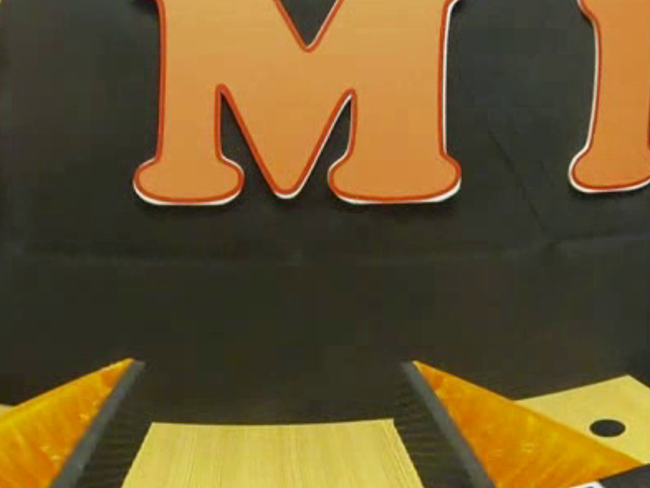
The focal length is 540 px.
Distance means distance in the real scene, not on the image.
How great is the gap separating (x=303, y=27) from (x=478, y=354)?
423 mm

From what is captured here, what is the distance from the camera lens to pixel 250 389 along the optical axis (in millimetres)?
551

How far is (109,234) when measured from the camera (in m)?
0.456

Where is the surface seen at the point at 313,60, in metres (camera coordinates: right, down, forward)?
(-0.008, -0.172, 0.413)

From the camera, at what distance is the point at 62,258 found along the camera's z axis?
0.469 metres

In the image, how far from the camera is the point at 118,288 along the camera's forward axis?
1.603 feet

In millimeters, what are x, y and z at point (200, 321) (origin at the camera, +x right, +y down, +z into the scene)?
(-121, 91, 514)

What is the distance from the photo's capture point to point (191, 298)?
1.644ft

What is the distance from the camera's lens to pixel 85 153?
0.421 m

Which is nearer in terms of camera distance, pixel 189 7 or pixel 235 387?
pixel 189 7

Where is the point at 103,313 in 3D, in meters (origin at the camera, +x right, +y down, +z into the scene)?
(-0.220, 0.086, 0.500)

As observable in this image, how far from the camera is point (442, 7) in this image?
418mm

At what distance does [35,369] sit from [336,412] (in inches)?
13.47

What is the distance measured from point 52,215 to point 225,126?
18.9 centimetres

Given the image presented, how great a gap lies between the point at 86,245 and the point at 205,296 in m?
0.127

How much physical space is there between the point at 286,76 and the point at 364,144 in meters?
0.094

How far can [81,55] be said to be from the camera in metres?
0.388

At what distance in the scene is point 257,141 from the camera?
0.430 metres

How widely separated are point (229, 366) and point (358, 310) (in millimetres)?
150

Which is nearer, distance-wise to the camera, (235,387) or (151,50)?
(151,50)
